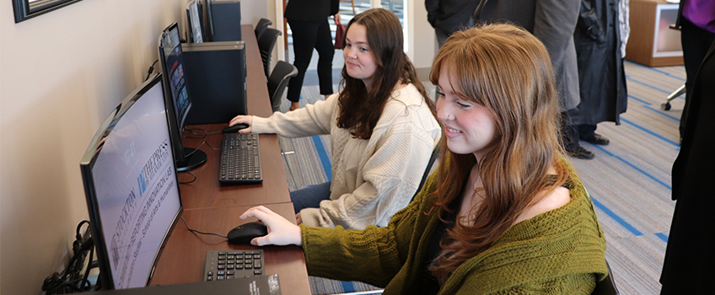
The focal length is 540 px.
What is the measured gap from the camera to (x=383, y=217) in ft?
5.69

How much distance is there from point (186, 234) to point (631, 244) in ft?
6.93

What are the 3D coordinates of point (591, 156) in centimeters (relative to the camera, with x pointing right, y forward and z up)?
(153, 353, -6)

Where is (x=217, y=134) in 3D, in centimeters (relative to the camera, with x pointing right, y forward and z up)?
(-54, 209, 5)

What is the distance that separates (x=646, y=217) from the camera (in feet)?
9.11

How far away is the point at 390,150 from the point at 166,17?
1.81m

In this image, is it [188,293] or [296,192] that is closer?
[188,293]

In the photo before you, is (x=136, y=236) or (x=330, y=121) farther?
(x=330, y=121)

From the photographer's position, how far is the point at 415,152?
1650mm

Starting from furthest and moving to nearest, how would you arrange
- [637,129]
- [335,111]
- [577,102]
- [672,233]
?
[637,129] > [577,102] > [335,111] > [672,233]

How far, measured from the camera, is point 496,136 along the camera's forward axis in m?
1.05

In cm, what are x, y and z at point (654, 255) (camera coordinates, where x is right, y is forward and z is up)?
(135, 245, -49)

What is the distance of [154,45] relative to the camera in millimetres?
2473

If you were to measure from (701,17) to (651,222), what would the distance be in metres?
1.29

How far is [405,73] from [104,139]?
3.95ft

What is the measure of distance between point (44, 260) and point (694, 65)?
3.63 meters

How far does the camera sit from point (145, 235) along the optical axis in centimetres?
98

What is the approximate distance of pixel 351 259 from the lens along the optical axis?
1.38 m

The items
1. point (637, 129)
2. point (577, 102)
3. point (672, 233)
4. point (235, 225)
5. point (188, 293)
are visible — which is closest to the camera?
point (188, 293)

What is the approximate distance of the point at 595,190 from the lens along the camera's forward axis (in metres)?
3.10

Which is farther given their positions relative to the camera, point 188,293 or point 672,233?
point 672,233

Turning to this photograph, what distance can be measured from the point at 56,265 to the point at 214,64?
1.17 m

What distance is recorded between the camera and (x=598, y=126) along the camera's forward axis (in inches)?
164
